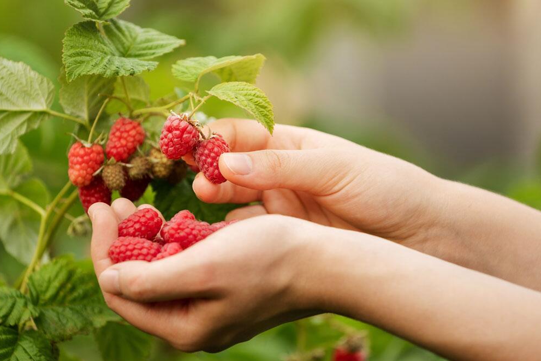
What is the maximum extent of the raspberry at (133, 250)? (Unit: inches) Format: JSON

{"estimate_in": 0.9}

